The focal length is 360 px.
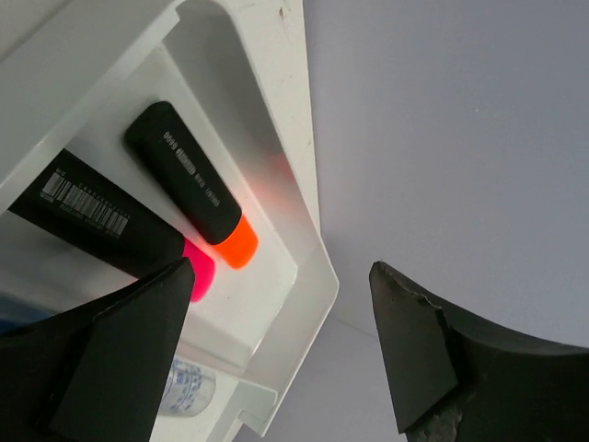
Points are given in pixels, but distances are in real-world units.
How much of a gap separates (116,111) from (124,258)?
0.174ft

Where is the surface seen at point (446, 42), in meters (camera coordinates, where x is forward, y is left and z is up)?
(0.183, -0.078, 0.094)

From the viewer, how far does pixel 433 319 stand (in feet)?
0.28

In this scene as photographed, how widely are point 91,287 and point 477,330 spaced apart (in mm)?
136

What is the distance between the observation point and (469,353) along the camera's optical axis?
2.53 inches

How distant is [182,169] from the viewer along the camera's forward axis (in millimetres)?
146

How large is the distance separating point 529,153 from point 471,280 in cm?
12.9

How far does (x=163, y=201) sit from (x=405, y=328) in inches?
4.51

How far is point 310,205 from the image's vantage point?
1.026ft

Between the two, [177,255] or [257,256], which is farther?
[257,256]

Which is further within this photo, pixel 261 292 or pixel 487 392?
pixel 261 292

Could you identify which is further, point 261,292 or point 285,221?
point 261,292

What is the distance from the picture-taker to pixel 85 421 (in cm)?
7.6

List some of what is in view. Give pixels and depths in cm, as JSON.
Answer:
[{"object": "pink highlighter", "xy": [101, 226], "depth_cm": 12.2}, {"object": "orange highlighter", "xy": [199, 189], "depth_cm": 15.7}]

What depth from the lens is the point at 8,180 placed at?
0.07 m

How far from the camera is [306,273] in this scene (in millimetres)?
318

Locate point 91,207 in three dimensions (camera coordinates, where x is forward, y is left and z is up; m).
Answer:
(0.117, 0.067, 0.006)

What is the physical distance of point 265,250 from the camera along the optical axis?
0.26m
